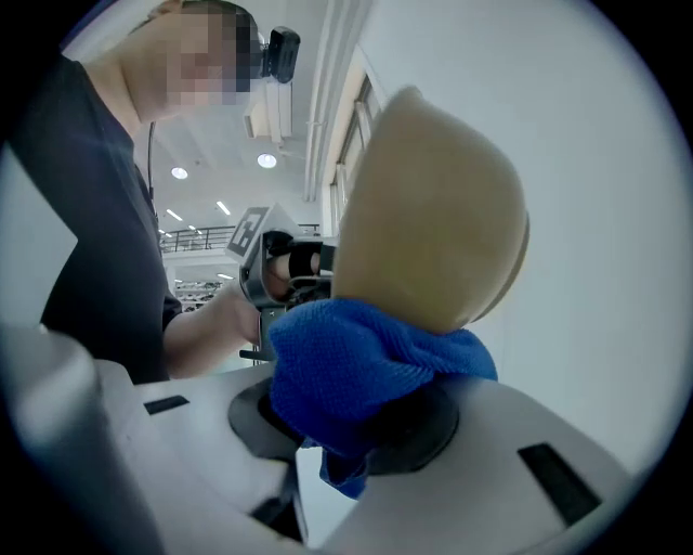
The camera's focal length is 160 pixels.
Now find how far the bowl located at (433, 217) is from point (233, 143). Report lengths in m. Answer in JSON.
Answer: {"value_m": 5.19}
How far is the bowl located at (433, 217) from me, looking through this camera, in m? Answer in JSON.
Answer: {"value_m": 0.06}
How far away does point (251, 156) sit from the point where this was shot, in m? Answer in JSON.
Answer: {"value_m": 3.37}
